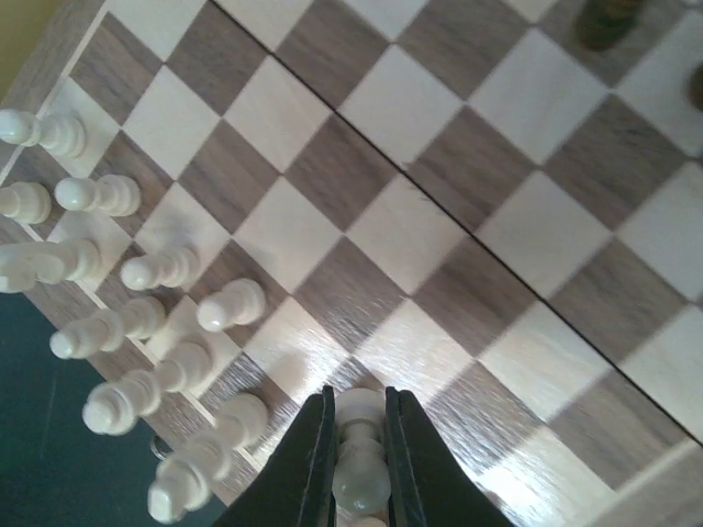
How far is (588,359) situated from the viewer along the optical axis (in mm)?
136

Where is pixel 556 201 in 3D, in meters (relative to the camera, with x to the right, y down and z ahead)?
(0.065, -0.020, 0.133)

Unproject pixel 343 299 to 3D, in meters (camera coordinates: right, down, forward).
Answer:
(-0.001, 0.012, 0.151)

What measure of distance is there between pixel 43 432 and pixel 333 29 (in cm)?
23.7

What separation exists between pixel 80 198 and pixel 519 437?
166 mm

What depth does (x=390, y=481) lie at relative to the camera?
76mm

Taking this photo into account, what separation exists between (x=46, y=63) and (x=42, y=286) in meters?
0.090

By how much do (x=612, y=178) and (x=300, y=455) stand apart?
0.400 feet

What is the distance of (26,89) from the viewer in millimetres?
170

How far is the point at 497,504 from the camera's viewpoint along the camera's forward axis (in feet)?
0.484

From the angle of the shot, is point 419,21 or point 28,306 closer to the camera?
point 419,21

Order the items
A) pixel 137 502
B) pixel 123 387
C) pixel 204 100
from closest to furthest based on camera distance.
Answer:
1. pixel 123 387
2. pixel 204 100
3. pixel 137 502

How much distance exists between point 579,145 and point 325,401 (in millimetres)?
109

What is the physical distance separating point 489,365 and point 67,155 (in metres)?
0.174

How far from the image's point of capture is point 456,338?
0.144 metres

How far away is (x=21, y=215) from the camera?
0.166 m

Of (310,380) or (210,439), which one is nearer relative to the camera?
(210,439)

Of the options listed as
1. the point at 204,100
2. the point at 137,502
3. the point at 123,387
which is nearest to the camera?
the point at 123,387

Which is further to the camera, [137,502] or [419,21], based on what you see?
[137,502]

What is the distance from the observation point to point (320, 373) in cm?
15.6

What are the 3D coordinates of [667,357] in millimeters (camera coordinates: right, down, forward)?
(98, 28, 131)

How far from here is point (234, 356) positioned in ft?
0.536

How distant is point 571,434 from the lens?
139 millimetres
